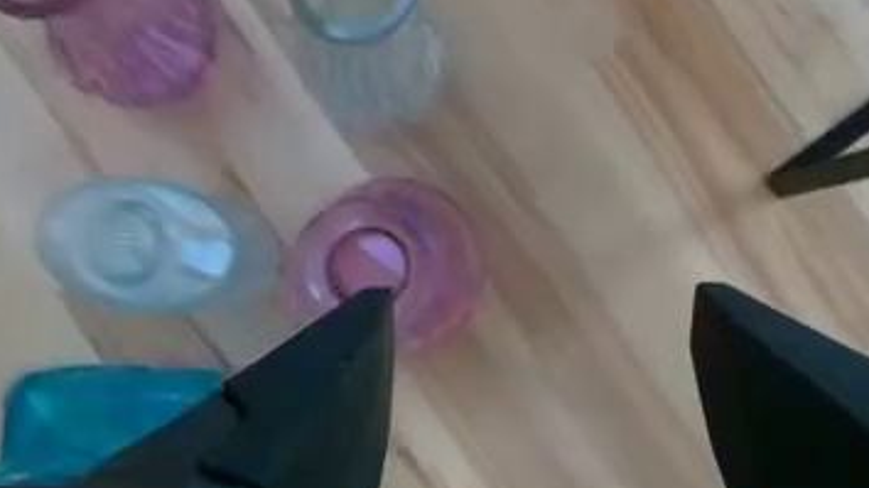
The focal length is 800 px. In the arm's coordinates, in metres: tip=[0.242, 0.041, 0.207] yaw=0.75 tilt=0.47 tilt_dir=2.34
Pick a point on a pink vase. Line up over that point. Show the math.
Pink vase: pixel (126, 6)
Going straight down, the gripper lands at: (504, 283)
Gap right in the picture ≈ -0.128 m
Gap up in the picture ≈ 0.095 m
Picture right, in the arm's axes = (cos(yaw), sin(yaw)) = (cos(0.75), sin(0.75)) = (0.732, 0.682)
Picture up, in the arm's axes = (-sin(yaw), cos(yaw)) = (-0.682, 0.732)
Move = gap right · picture right + gap up · picture up = -0.128 · (0.732, 0.682) + 0.095 · (-0.682, 0.732) = (-0.158, -0.018) m
Target = tip + move = (0.242, 0.041) + (-0.158, -0.018) = (0.084, 0.023) m
Length of the move = √((-0.158)² + (-0.018)²) = 0.159 m
Lined up already (within 0.02 m)? 0.159 ≥ 0.02, so no
